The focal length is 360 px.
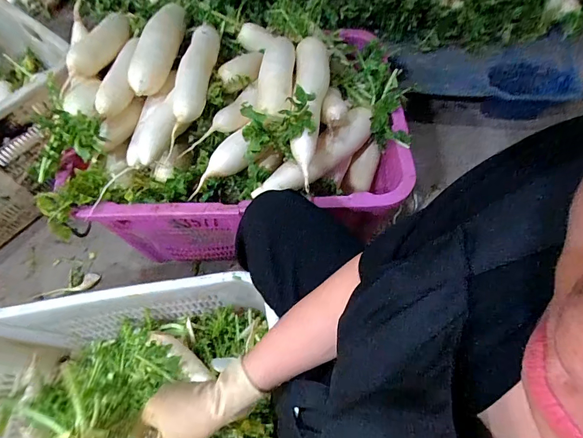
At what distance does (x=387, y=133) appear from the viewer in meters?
0.720

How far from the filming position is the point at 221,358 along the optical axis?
0.682 metres

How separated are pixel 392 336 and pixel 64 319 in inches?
26.30

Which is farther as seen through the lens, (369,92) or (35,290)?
(35,290)

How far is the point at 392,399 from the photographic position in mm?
247

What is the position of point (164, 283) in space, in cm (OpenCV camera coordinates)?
(-22.7, 11.5, 64.0)

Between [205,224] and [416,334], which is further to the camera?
[205,224]

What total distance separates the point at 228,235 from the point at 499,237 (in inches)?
23.58

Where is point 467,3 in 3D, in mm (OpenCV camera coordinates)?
(496, -604, 1012)

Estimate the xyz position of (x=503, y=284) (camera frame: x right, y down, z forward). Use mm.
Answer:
(130, 40, 220)

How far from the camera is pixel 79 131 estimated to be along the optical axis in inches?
23.68

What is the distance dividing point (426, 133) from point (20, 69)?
1.202 m

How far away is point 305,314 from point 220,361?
0.339m

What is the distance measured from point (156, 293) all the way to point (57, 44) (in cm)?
67.2

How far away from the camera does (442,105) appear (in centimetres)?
108.6

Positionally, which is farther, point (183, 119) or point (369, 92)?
point (369, 92)

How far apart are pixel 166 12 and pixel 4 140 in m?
0.485

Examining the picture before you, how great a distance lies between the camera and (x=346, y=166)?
77.1cm

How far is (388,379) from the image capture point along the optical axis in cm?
26.1

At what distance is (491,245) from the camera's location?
23.6 cm

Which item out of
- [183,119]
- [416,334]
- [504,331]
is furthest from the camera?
[183,119]

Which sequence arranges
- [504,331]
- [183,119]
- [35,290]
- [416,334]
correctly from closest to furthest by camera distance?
[504,331] → [416,334] → [183,119] → [35,290]

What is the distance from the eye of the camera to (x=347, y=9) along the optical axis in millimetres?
1025
